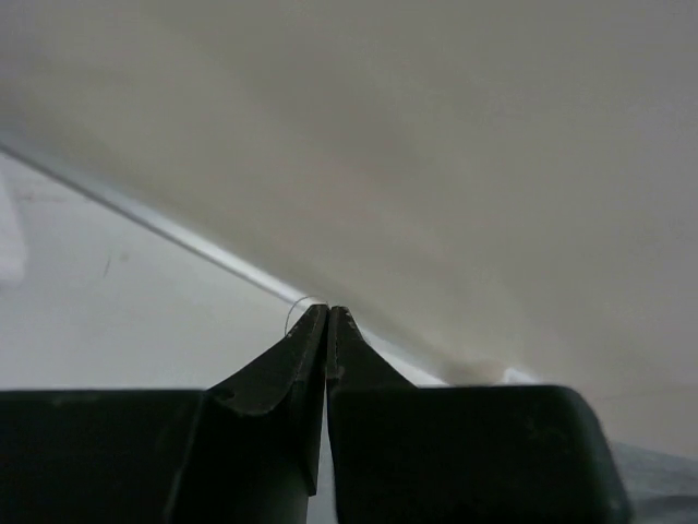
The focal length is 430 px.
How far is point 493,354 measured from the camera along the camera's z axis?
72.1 cm

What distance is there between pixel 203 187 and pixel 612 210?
16.85 inches

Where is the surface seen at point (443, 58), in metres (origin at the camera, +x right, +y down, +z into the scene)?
(0.077, -0.157, 0.317)

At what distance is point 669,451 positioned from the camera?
0.706 meters

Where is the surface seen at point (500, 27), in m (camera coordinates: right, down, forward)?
(0.111, -0.167, 0.293)

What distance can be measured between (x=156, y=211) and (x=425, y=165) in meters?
0.321

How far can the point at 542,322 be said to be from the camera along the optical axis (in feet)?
2.009

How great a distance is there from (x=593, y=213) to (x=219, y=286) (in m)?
0.426

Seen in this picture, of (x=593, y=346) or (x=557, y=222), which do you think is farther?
(x=593, y=346)

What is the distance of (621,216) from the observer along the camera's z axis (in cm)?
42.1

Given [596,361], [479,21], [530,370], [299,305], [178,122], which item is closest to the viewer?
[479,21]

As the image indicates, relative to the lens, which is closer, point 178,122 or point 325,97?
point 325,97

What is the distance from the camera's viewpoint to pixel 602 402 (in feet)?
2.668

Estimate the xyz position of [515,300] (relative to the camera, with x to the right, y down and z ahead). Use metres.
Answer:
(0.237, 0.044, 0.575)

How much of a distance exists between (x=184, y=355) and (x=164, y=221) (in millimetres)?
164

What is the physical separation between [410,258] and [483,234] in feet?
0.313

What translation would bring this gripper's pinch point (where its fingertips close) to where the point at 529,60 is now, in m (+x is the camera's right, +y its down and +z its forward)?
(0.143, -0.169, 0.159)

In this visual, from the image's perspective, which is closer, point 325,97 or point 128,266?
point 325,97

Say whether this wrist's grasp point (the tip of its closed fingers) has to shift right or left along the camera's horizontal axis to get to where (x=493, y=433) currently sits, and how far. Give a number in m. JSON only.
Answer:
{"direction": "right", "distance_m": 0.016}

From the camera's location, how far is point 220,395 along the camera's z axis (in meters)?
0.075

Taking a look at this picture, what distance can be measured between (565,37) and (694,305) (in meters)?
0.420

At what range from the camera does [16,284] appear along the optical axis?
387 millimetres

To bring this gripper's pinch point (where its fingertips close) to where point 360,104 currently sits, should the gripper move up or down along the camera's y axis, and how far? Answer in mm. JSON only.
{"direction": "up", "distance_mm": 155}

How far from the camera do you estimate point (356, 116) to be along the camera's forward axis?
369 millimetres

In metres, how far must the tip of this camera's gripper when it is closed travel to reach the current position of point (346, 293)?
0.473

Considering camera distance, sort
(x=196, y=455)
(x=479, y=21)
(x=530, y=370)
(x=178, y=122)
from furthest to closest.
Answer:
(x=530, y=370) → (x=178, y=122) → (x=479, y=21) → (x=196, y=455)

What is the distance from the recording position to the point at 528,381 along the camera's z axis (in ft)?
2.537
